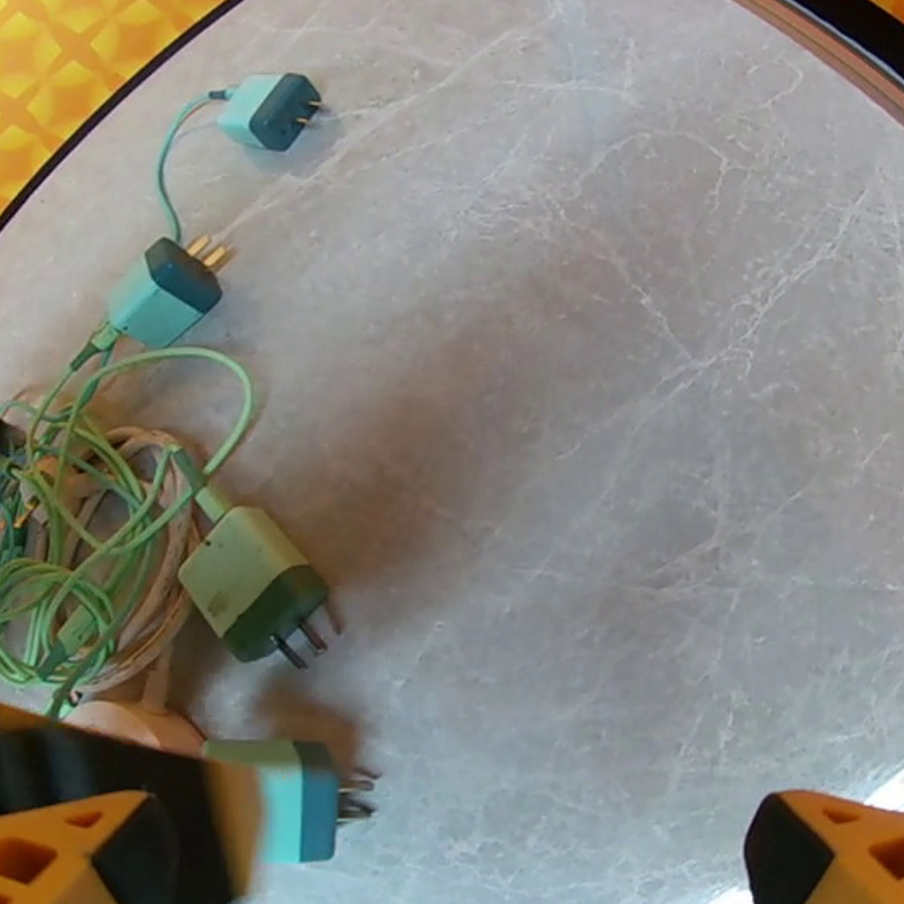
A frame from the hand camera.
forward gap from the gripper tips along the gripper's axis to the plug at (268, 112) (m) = 0.288
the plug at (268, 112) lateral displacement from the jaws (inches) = left: 3.9
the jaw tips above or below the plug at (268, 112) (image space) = below
